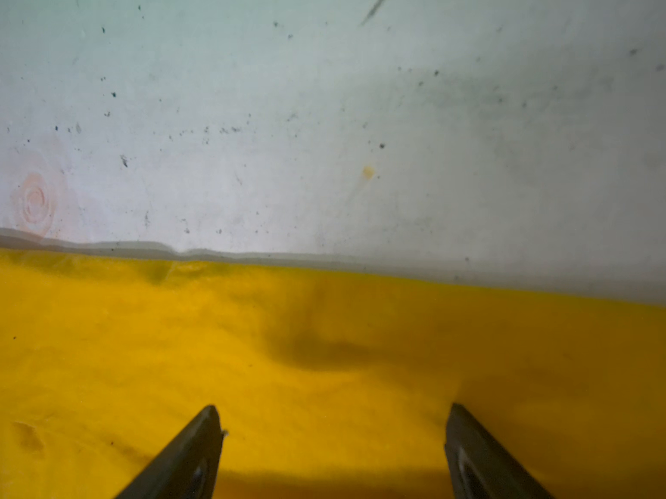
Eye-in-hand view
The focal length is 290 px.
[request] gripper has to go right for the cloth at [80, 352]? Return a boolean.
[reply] false
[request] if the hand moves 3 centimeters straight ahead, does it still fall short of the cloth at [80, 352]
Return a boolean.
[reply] true
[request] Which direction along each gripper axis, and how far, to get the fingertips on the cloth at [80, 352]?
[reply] 14.2 centimeters to the left / 3.3 centimeters down / 6.4 centimeters forward
